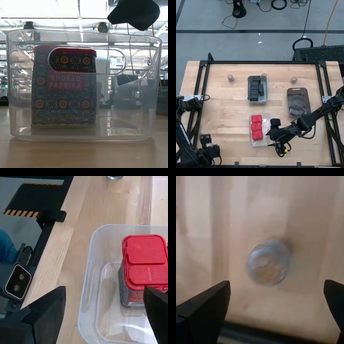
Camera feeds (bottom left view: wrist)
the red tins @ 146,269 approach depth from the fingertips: 50 mm.
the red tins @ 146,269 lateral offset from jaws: 45 mm to the right.
